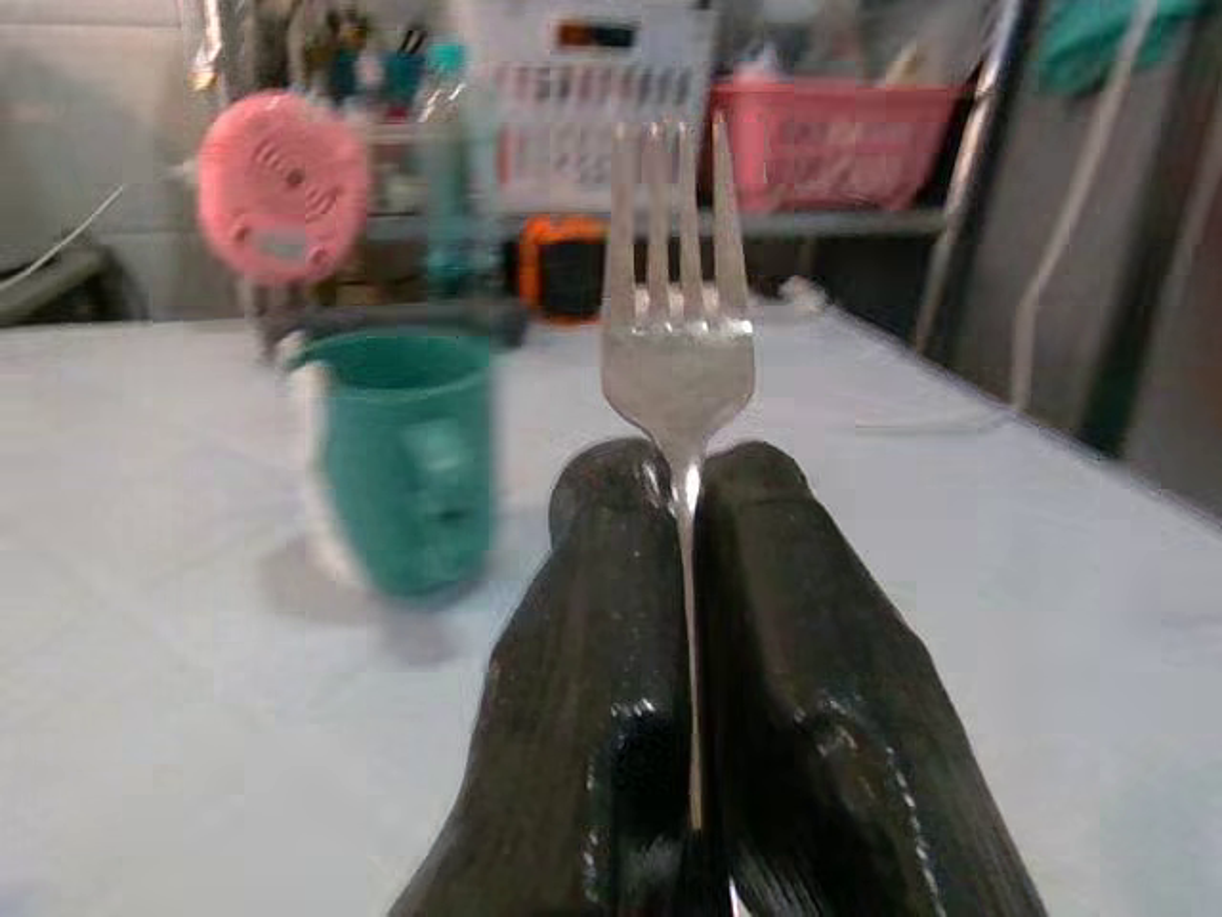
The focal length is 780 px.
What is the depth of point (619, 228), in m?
0.132
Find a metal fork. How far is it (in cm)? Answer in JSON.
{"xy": [676, 344], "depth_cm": 11.6}
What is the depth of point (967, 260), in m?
0.861
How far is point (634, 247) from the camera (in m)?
0.133
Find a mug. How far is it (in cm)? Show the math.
Pixel: (401, 400)
Edge pixels: (309, 468), (492, 459)
Size in pixels = √((492 - 309)² + (468 - 459)²) = 183 px
Actual size ≈ 6.6 cm
Depth = focal length × actual size / size in pixels = 780 × 6.6 / 183 = 28.1 cm
